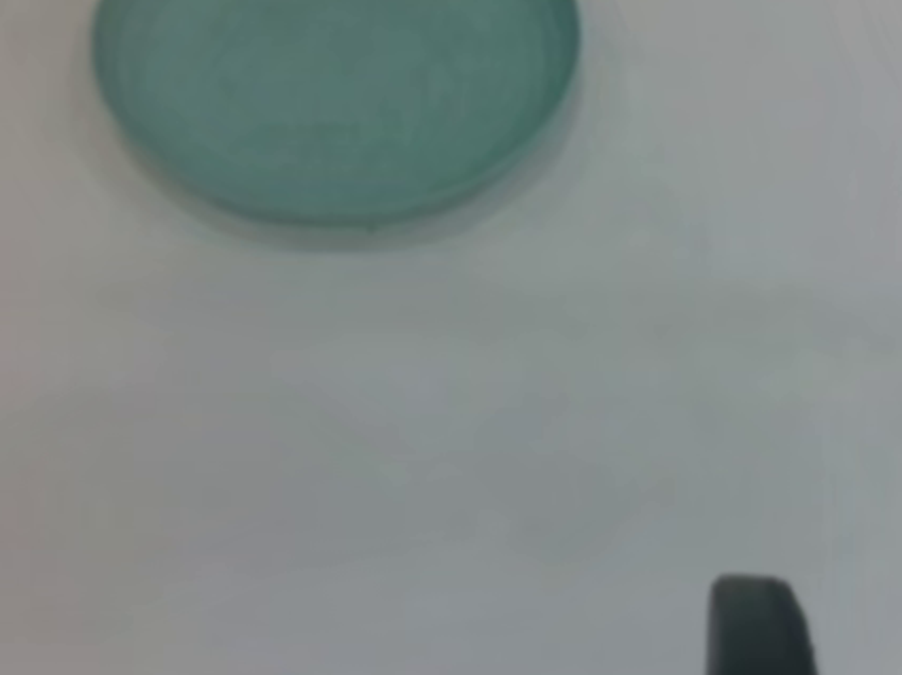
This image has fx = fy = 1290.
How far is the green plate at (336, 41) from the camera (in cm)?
54.9
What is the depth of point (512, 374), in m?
0.492
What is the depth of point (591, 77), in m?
0.570
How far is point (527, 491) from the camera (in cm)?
46.7
